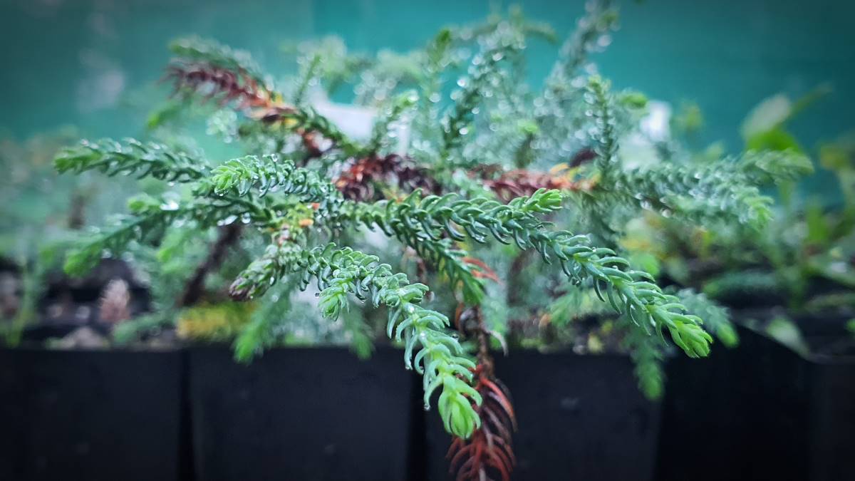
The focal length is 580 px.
Query: Where along the depth axis is the conifer branch at pixel (550, 245), counting from the camera?
Result: 13.0 cm.
Query: Width of the conifer branch at pixel (550, 245) please.
Result: 1.5 cm.
